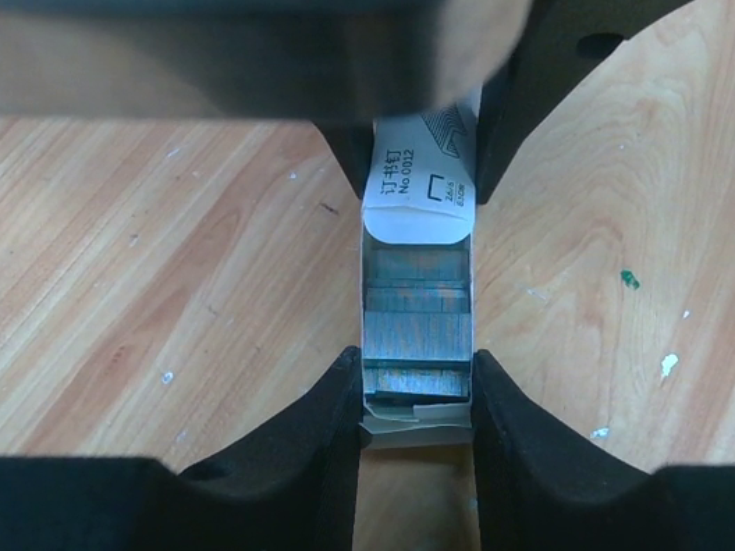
[request] Pick the farther one: the spot at column 542, row 384 or the spot at column 312, row 206.
[A] the spot at column 312, row 206
[B] the spot at column 542, row 384
[reply] [A] the spot at column 312, row 206
[request] Which is nearer in depth, the spot at column 266, row 391 or the spot at column 4, row 252?
[A] the spot at column 266, row 391
[B] the spot at column 4, row 252
[reply] [A] the spot at column 266, row 391
[request] Calculate the distance from the spot at column 347, row 171 to the spot at column 4, row 252.
[A] 6.1 centimetres
[B] 10.7 centimetres
[C] 19.0 centimetres
[reply] [B] 10.7 centimetres
